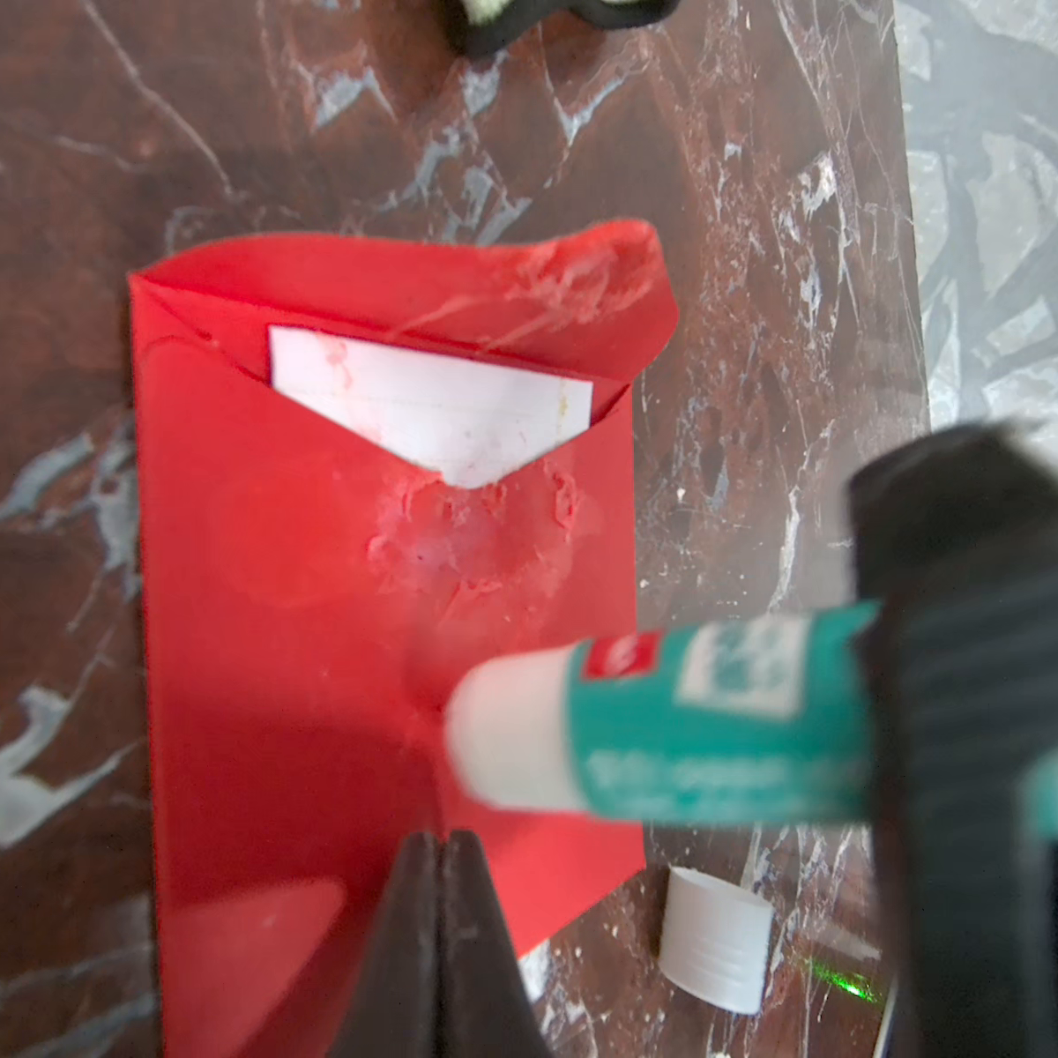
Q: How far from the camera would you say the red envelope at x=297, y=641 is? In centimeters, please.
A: 8.4 centimeters
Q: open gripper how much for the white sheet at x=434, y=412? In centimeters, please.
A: 1.8 centimeters
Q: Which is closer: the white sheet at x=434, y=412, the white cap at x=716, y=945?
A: the white sheet
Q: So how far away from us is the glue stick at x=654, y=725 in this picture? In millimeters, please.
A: 71 millimeters
